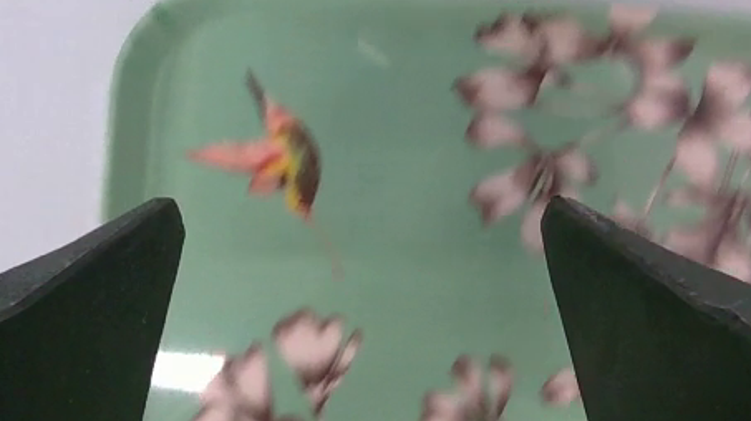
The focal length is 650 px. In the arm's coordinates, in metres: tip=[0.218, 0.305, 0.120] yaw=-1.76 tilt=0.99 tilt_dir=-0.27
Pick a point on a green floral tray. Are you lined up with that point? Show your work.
Green floral tray: at (363, 145)
Where the gripper would land if lowered straight down: (331, 210)
Error right in the image ~ 0.013 m
Error up in the image ~ 0.025 m
Image right, in the arm's axes = (cos(yaw), sin(yaw)) = (cos(-1.76), sin(-1.76)) = (-0.188, -0.982)
Image up, in the arm's axes = (-sin(yaw), cos(yaw)) = (0.982, -0.188)
Move = error right * image right + error up * image up = 0.013 * (-0.188, -0.982) + 0.025 * (0.982, -0.188) = (0.022, -0.017) m
Goal = tip + move = (0.218, 0.305) + (0.022, -0.017) = (0.240, 0.288) m
Distance to move = sqrt(0.022**2 + (-0.017)**2) = 0.028 m
Lined up (within 0.02 m)? 0.028 >= 0.02, so no
